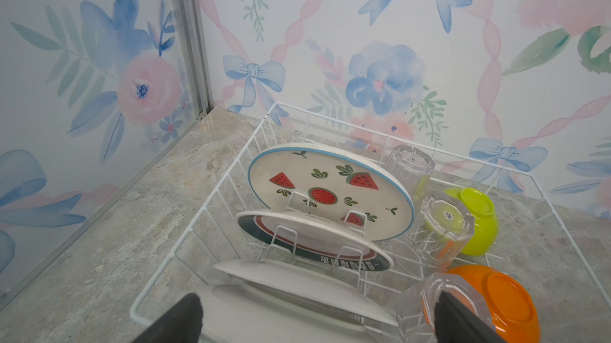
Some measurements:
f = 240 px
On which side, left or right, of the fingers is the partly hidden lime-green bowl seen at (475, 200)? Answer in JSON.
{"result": "right"}

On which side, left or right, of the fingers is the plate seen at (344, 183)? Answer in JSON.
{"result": "right"}

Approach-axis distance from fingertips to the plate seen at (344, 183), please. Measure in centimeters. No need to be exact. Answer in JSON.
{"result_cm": 13}

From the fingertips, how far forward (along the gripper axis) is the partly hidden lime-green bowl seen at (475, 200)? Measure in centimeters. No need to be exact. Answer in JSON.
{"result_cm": 24}

